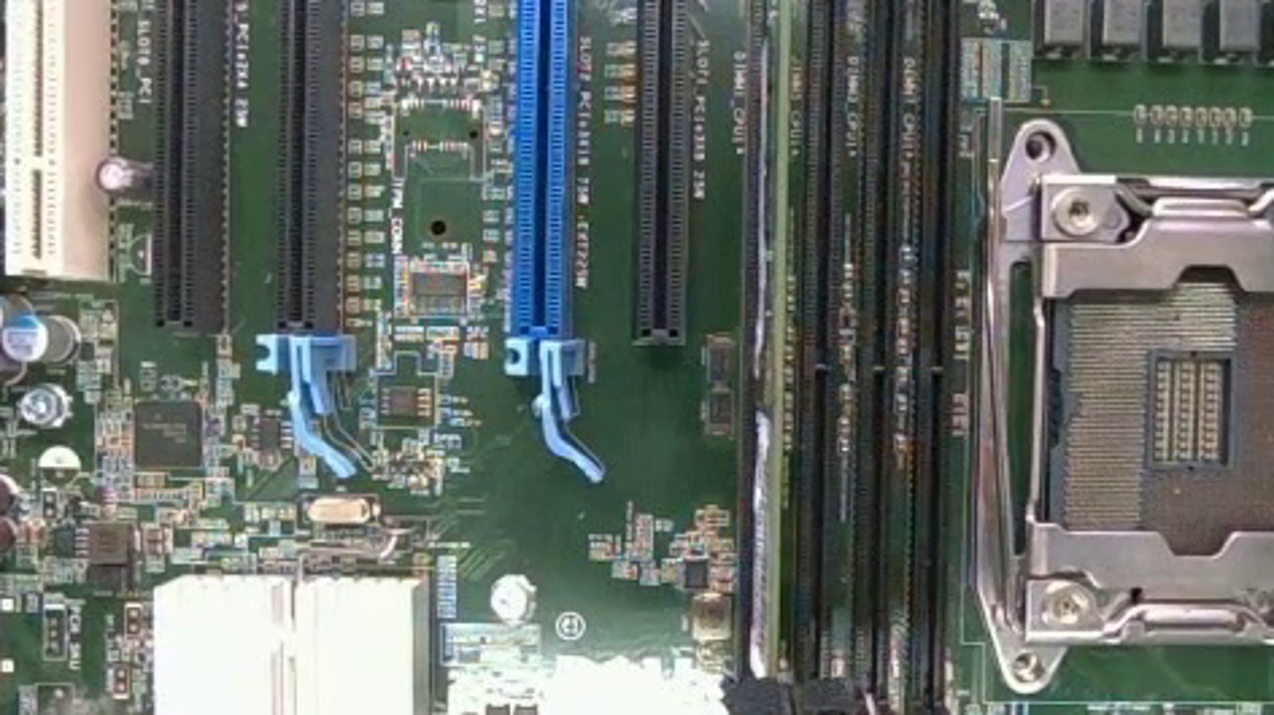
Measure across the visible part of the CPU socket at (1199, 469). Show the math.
True size ≈ 8.4 cm
Edge pixels: (1199, 179), (1199, 643)
Size in pixels = 643 − 179 = 464 px
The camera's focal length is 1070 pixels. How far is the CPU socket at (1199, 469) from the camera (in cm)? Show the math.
Distance from the camera = focal length × true size ÷ size in pixels = 1070 × 8.4 ÷ 464 = 19.4 cm
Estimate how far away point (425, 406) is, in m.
0.191
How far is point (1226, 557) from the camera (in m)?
0.192
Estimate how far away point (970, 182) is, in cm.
19.3
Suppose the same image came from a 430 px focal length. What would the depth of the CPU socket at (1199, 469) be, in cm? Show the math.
Distance from the camera = focal length × true size ÷ size in pixels = 430 × 8.4 ÷ 464 = 7.8 cm
